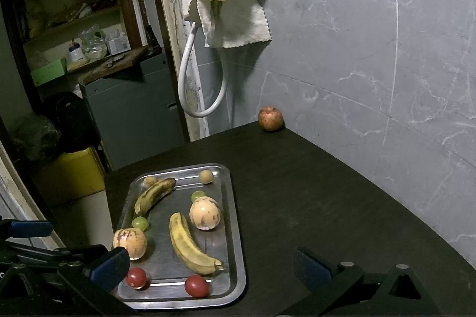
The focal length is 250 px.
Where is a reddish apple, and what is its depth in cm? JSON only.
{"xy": [271, 118], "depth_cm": 61.8}
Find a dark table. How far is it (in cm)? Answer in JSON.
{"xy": [327, 209], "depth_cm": 41.4}
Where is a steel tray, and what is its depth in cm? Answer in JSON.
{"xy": [239, 260], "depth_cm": 34.9}
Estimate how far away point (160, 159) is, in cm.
61.4
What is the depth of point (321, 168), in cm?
50.5
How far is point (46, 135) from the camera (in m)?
1.426
